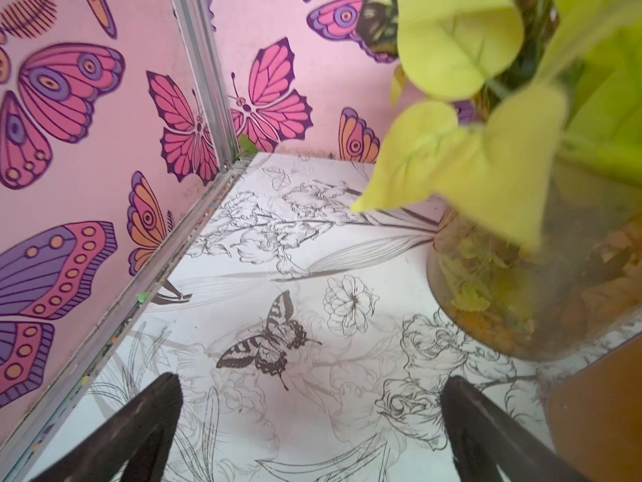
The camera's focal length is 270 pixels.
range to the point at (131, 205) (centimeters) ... 34
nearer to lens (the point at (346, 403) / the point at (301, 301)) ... point at (346, 403)
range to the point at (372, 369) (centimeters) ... 23
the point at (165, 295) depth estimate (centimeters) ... 28
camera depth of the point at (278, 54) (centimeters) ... 39
